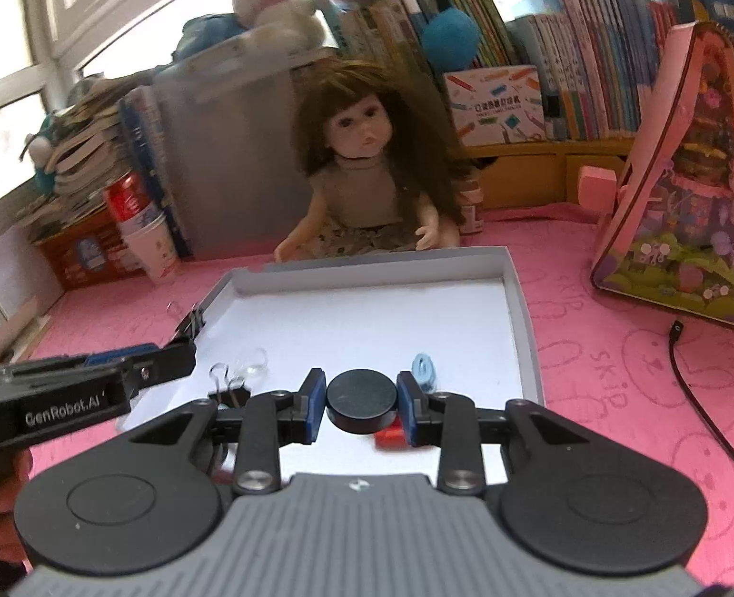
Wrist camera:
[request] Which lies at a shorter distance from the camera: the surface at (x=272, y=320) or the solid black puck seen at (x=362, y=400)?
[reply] the solid black puck seen at (x=362, y=400)
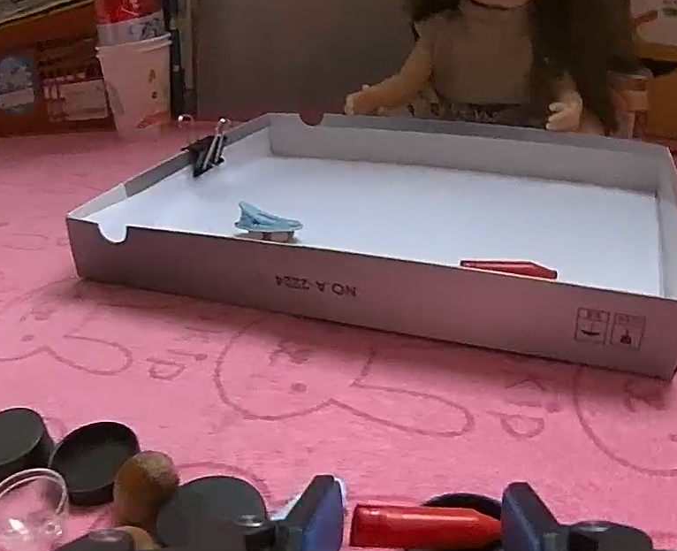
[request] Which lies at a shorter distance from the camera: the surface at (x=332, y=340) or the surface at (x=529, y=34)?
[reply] the surface at (x=332, y=340)
